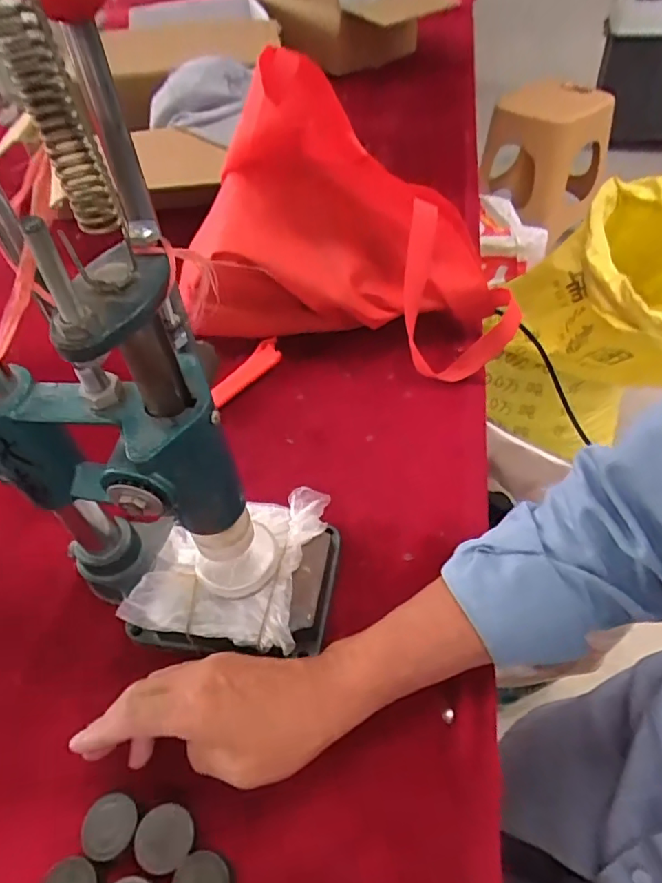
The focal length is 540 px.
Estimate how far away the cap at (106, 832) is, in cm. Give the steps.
Edges: (109, 793), (109, 862)
Physical size ≈ 4.0 cm
Size in the image = 862 − 793 = 69 px
Distance = focal length × physical size ÷ size in the image = 540 × 4.0 ÷ 69 = 31.3 cm
